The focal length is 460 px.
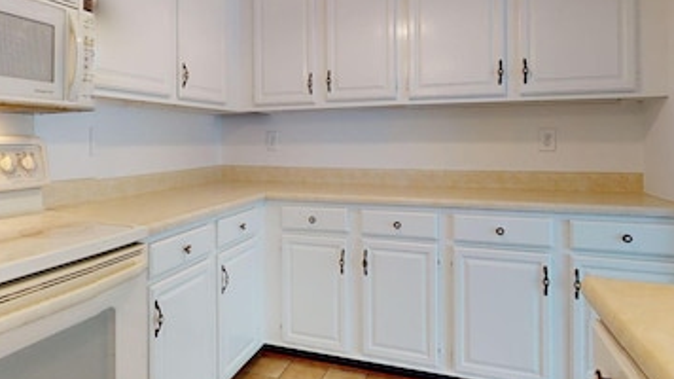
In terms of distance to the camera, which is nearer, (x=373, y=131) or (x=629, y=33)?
(x=629, y=33)

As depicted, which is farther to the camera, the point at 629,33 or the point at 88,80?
the point at 629,33

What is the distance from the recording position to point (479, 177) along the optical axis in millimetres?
2748

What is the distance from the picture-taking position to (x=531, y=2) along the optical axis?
2.35 m

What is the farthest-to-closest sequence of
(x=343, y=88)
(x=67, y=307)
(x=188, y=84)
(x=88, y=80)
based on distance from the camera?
1. (x=343, y=88)
2. (x=188, y=84)
3. (x=88, y=80)
4. (x=67, y=307)

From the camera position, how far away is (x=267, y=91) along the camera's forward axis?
2741 millimetres

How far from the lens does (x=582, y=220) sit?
7.07 feet

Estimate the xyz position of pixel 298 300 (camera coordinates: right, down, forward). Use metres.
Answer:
(-0.23, 0.57, 2.51)

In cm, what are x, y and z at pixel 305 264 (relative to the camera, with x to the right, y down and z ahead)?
(-19, 38, 247)

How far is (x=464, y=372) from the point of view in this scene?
2.35 m

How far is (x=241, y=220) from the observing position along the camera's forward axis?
2.21 metres

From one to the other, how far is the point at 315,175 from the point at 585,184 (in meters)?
1.50

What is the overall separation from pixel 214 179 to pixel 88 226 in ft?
5.39

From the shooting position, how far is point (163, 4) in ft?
6.56

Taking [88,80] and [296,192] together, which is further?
[296,192]

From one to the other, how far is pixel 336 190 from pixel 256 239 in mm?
549

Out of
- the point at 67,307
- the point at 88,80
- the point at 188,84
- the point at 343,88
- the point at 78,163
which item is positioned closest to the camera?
the point at 67,307

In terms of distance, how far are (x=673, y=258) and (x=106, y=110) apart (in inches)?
98.0

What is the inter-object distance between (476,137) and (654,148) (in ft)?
2.65

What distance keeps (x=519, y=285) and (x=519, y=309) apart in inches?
4.4

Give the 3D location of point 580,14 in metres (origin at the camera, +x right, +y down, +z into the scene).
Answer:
(1.16, -0.87, 2.32)

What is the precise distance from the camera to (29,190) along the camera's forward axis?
1561 millimetres

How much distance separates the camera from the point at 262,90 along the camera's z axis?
2747mm
